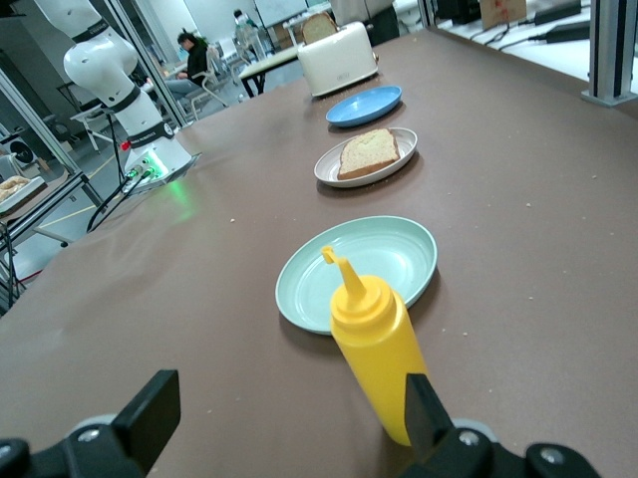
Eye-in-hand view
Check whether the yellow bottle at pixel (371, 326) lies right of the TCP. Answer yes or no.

Yes.

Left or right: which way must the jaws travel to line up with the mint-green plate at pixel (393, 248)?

right

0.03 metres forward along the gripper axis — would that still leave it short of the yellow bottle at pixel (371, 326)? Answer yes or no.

Yes.

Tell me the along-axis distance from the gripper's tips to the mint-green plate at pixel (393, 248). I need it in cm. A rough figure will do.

33

